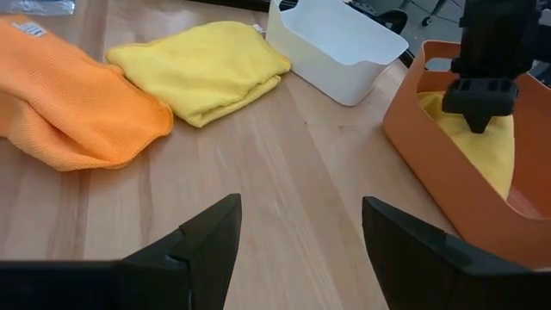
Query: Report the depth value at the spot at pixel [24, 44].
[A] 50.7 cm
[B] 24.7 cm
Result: B
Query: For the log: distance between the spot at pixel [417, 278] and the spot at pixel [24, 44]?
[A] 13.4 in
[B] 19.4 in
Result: A
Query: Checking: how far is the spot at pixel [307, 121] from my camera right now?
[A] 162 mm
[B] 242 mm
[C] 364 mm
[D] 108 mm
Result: C
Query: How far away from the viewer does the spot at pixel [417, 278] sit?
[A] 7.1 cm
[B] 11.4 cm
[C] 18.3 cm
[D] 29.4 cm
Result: A
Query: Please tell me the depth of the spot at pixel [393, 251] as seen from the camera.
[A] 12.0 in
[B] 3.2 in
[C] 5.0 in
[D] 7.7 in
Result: B
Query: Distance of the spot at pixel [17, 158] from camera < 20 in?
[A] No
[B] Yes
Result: B
